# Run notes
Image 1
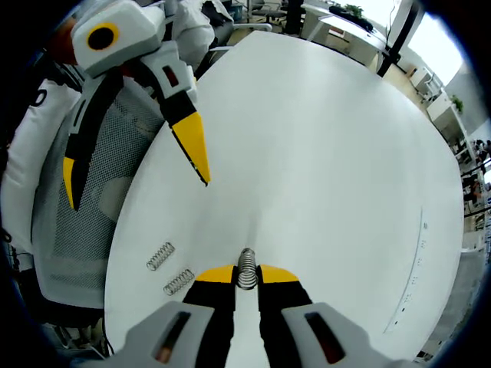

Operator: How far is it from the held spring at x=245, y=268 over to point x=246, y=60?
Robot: Around 0.408 metres
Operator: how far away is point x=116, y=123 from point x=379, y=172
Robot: Around 0.471 metres
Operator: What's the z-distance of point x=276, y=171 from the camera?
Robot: Around 0.223 metres
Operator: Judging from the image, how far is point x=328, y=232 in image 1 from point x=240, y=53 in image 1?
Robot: Around 0.445 metres
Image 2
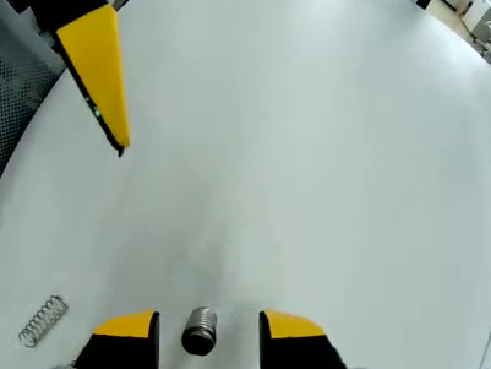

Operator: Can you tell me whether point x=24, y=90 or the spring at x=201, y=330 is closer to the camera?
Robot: The spring at x=201, y=330
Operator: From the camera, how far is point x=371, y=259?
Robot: Around 0.173 metres
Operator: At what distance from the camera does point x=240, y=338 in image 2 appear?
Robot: Around 0.144 metres
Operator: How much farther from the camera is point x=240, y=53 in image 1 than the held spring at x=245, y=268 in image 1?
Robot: Around 0.196 metres
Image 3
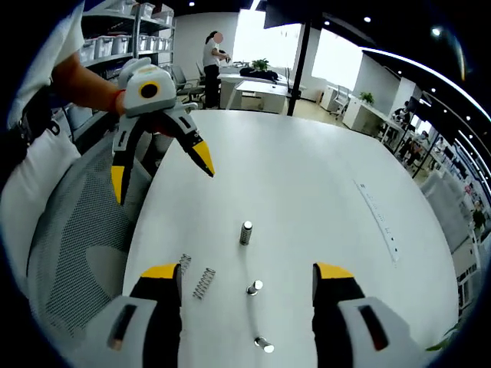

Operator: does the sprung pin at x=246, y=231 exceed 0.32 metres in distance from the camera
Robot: Nope
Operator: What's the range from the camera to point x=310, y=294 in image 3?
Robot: Around 0.209 metres
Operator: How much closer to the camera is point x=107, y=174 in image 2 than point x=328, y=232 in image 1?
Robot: 0.034 metres
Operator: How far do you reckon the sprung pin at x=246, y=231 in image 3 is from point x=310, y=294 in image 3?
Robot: Around 0.153 metres
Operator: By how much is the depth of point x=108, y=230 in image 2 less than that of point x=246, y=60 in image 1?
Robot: 0.139 metres
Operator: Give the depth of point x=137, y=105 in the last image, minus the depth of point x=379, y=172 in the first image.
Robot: -0.062 metres
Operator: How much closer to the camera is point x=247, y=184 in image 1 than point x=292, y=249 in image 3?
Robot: 0.049 metres
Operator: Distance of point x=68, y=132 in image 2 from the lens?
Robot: Around 0.174 metres
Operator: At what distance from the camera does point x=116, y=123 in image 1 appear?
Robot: Around 0.186 metres
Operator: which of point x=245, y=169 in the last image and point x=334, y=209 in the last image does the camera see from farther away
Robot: Point x=245, y=169 in the last image
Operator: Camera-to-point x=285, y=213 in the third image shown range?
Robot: Around 0.322 metres
